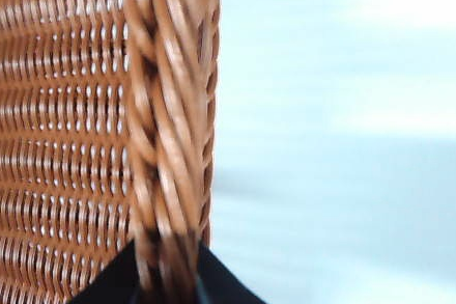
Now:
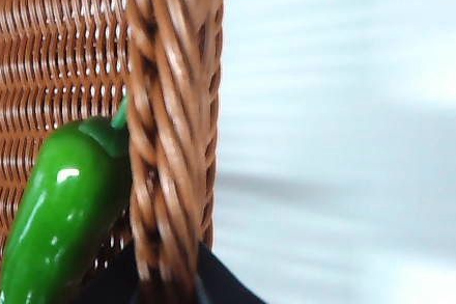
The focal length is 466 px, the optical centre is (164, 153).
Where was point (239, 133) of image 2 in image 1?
hidden
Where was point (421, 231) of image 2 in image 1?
[341, 179]
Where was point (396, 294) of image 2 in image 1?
[318, 231]
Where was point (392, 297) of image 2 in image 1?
[315, 234]
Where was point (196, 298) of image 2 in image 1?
on the gripper
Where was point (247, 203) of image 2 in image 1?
hidden
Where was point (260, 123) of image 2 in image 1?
hidden
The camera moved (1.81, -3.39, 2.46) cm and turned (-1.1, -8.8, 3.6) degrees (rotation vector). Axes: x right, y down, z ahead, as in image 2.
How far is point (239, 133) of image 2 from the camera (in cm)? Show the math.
In image 1: hidden, so can't triangulate
Estimated depth ~ 27.7 cm
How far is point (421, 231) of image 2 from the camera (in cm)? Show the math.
In image 1: (341, 179)
Lens distortion: small
Without the rotation = (341, 179) rotated by (1.1, 8.8, -3.6) degrees = (430, 157)
Disparity in y = 157 - 231 = -74 px
Pixels from centre = 157 - 153 = 4 px
Depth = (focal length * move down - pixels from centre * move ahead) / disparity = (466 * (-3.39) - 4 * 2.46) / (-74) = (-1579.74 - 9.84) / (-74) = -1589.58 / (-74) = 21.5 cm
